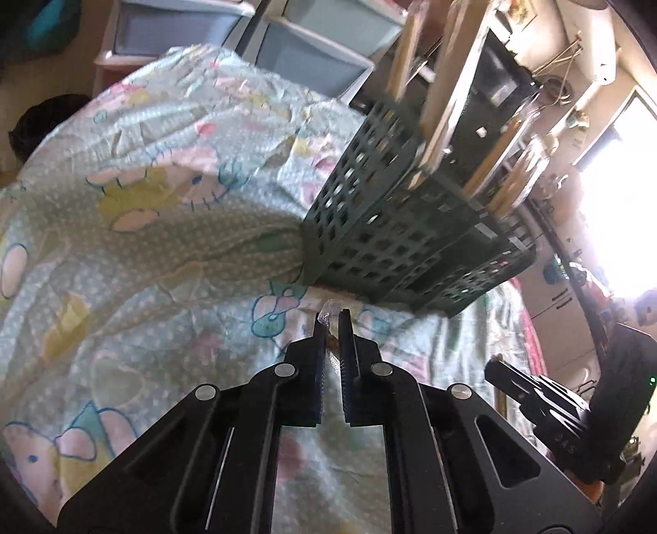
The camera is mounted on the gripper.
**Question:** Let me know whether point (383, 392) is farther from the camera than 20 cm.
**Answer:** no

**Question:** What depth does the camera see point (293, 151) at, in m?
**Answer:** 0.252 m

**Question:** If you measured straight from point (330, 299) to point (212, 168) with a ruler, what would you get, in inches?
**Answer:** 5.2 in

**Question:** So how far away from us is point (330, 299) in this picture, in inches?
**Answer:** 6.5 in

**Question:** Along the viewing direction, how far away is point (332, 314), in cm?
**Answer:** 15.8 cm

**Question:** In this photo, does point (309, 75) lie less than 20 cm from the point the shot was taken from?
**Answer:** no

